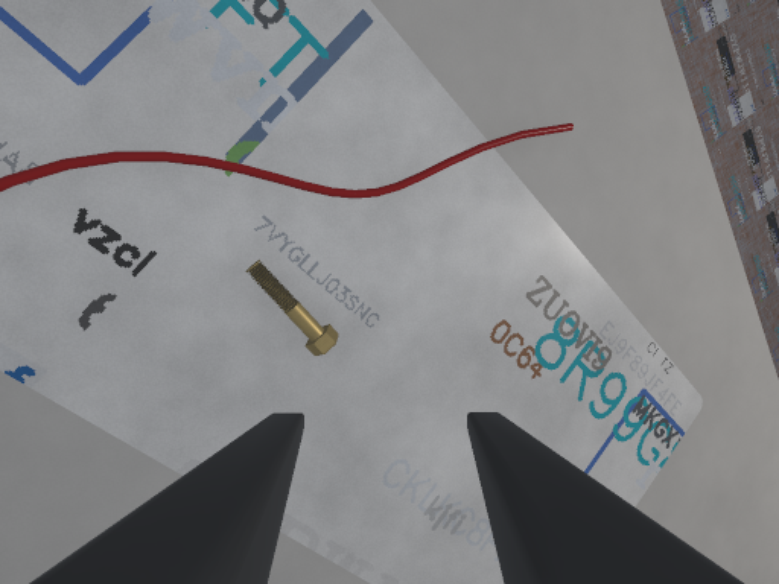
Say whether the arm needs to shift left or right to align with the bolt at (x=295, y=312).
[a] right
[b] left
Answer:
b
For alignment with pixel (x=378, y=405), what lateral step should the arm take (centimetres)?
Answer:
left by 0.4 cm
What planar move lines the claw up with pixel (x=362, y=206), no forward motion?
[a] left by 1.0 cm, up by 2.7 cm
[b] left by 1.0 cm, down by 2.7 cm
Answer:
a
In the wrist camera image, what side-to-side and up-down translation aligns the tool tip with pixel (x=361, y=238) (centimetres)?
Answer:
left by 1.1 cm, up by 1.2 cm
